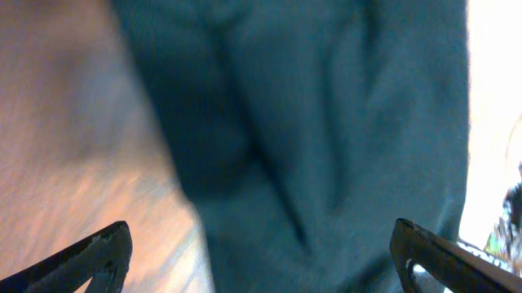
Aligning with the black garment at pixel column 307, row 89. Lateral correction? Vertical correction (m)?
Right 0.032 metres, then up 0.031 metres.
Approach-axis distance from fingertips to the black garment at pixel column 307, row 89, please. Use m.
0.108 metres.
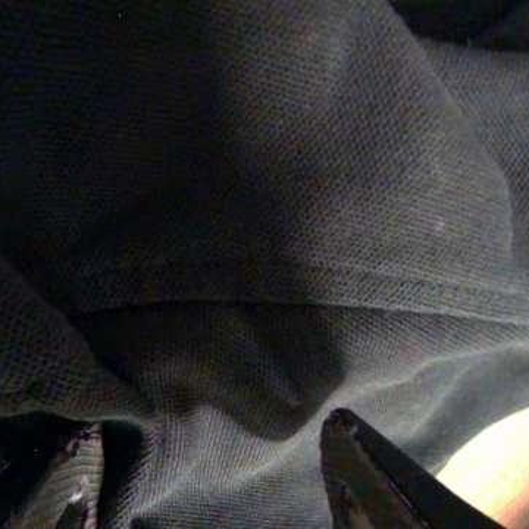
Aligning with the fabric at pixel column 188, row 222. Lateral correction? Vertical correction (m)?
Left 0.004 metres, then up 0.038 metres.
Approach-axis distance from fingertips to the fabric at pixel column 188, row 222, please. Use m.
0.018 metres.
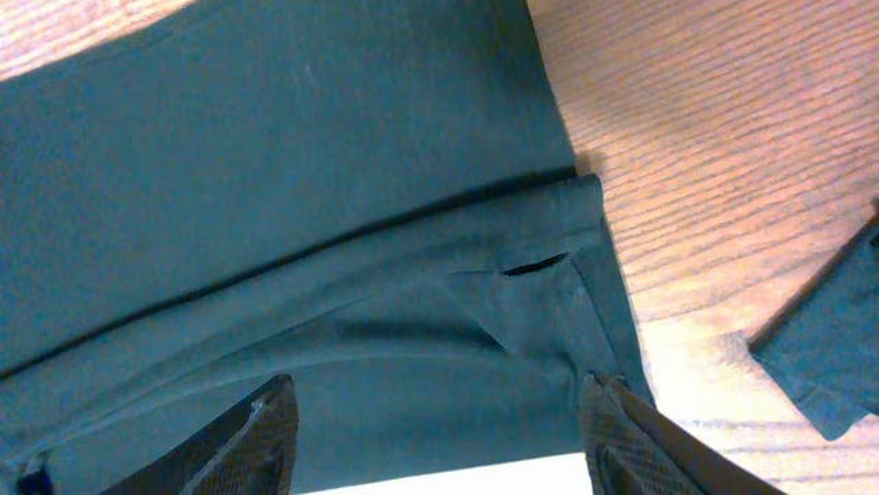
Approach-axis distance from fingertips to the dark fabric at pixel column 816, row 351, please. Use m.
0.100 metres.
